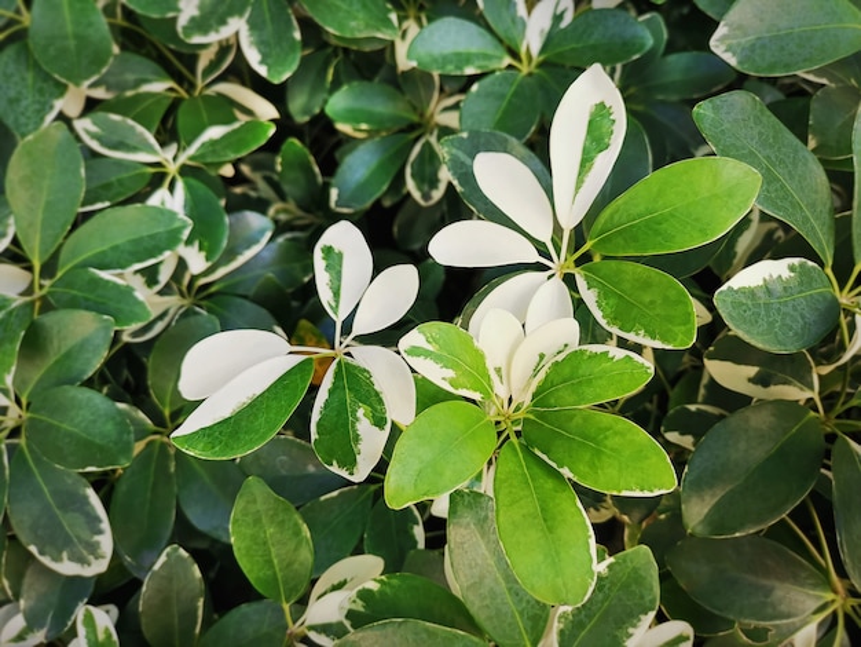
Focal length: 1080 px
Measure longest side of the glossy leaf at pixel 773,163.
Approx. 9.8 cm.

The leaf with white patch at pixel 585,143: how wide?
Approx. 3.4 cm.

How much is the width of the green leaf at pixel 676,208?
Approx. 4.0 cm.

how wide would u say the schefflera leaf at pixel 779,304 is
Approx. 4.3 cm.

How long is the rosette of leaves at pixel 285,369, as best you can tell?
Approx. 13.1 cm.

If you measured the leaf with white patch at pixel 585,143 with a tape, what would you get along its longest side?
Approx. 7.9 cm.

